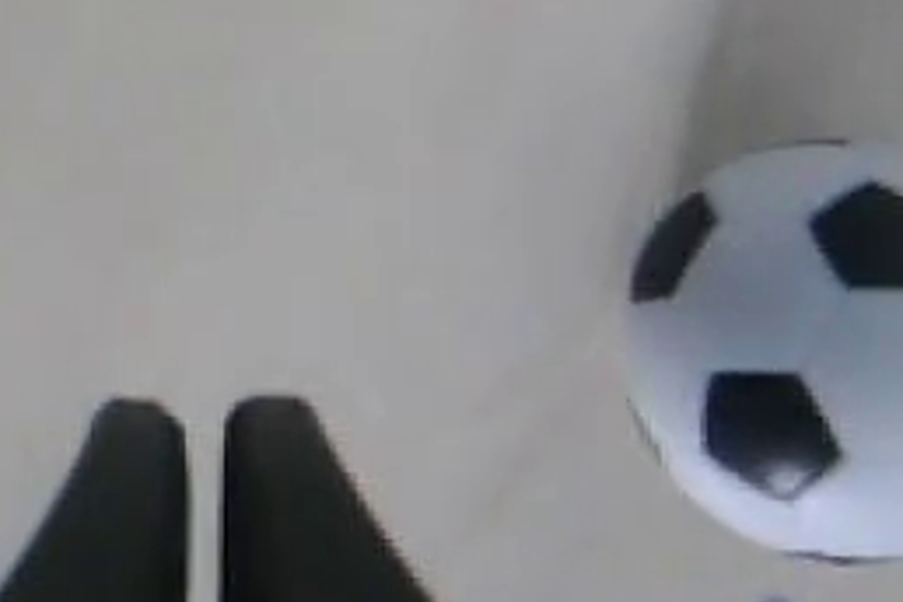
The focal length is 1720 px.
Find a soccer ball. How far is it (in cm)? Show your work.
Pixel: (845, 320)
Edge pixels: (843, 145), (843, 561)
Apparent size = 561 − 145 = 416 px
Actual size ≈ 3.4 cm
Distance = focal length × actual size / apparent size = 1720 × 3.4 / 416 = 14.1 cm
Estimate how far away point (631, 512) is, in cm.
17.3
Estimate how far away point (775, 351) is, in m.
0.137
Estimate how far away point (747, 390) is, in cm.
13.8
